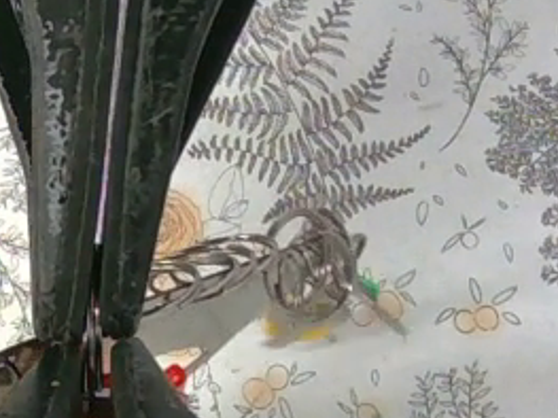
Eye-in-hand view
Q: From the camera, how far is the point at (130, 397)? Answer in inches.
A: 4.5 inches
Q: Please estimate how far the point at (397, 198) lies from the point at (130, 397). Answer in inches.
A: 11.2 inches
Q: How far into the scene is the point at (141, 24), counting from the camera? Answer in inches.
A: 4.8 inches
Q: Quick one: depth of the point at (77, 327)? Answer in inches.
A: 5.1 inches
Q: So how far away from us is the point at (202, 406) in this picture? Answer in inches.
A: 14.4 inches
Q: Estimate how far from the lens the point at (516, 310) is. Answer in inches.
A: 14.6 inches
Q: Camera distance of the point at (397, 198)? Answer in inches.
A: 15.3 inches
